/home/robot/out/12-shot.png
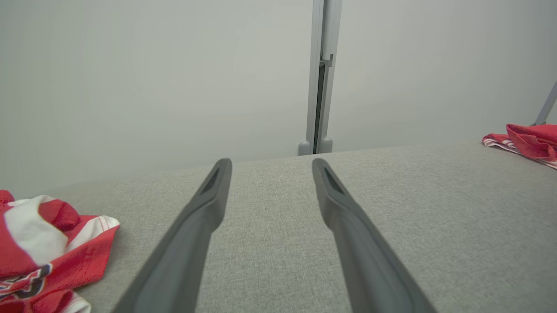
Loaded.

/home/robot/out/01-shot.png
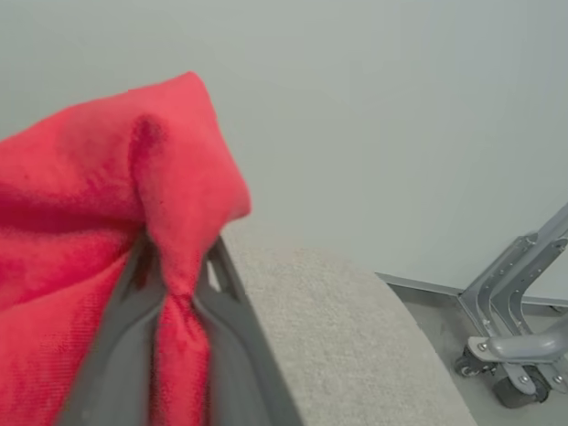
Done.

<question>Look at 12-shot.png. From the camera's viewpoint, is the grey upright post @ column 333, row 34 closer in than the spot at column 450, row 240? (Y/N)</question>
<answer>N</answer>
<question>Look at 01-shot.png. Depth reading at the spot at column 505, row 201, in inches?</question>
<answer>32.1</answer>
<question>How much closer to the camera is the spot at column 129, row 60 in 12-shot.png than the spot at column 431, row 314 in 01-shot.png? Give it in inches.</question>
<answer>18.5</answer>
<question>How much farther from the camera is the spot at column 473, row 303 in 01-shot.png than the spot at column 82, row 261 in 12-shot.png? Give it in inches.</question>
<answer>31.5</answer>
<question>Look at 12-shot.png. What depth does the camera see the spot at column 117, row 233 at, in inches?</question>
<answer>8.6</answer>
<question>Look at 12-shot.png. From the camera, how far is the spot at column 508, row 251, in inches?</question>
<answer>7.3</answer>
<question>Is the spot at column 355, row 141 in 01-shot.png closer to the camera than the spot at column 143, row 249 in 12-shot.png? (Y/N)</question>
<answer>N</answer>
